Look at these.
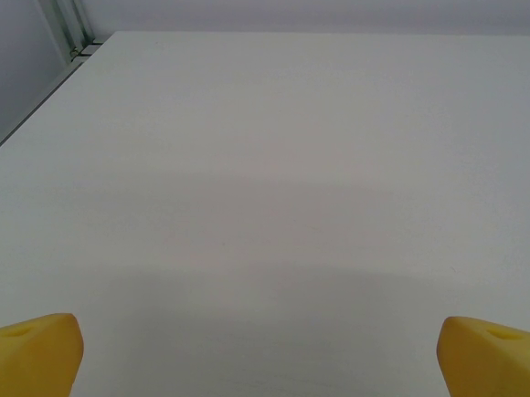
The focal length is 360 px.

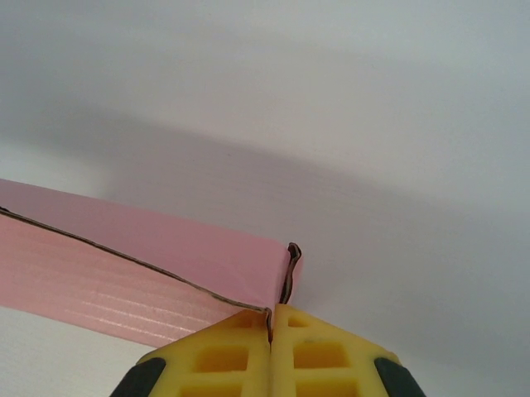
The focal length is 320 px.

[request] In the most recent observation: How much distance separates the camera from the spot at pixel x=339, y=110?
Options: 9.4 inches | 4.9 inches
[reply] 9.4 inches
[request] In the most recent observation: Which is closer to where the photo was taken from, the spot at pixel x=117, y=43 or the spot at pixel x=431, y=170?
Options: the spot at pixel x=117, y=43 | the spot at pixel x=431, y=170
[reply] the spot at pixel x=431, y=170
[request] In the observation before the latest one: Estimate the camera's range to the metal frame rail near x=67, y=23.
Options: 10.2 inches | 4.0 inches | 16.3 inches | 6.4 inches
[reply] 16.3 inches
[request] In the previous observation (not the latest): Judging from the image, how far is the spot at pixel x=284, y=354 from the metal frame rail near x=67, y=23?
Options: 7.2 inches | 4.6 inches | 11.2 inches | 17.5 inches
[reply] 17.5 inches
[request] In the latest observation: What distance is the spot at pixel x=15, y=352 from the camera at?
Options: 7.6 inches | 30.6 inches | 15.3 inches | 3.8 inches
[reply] 7.6 inches
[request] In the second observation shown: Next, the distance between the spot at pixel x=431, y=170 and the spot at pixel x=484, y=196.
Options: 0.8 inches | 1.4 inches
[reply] 1.4 inches
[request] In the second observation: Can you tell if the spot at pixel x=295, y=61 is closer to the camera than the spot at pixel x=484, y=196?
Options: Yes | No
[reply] No
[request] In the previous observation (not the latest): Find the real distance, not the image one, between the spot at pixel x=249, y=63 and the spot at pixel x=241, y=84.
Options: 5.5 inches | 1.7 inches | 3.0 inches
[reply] 1.7 inches
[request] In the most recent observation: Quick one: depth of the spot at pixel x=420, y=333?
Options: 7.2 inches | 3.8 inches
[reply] 7.2 inches
